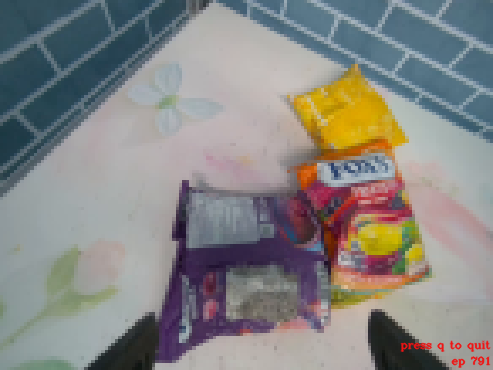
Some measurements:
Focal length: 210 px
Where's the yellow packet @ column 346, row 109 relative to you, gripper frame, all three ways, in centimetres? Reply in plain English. Approximately 11.1 cm to the right, 5.8 cm up and 22.9 cm forward.
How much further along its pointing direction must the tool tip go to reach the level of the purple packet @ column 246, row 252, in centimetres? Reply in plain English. About 7.2 cm along the axis.
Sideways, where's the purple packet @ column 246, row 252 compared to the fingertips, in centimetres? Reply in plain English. Roughly 1.2 cm to the left.
